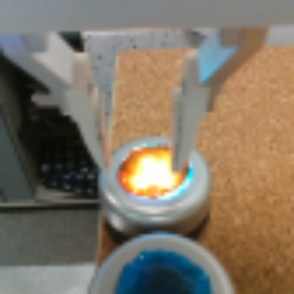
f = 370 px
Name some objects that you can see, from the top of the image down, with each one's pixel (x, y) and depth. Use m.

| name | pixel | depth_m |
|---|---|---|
| silver metal container | [187, 208] | 0.199 |
| white bowl | [106, 278] | 0.169 |

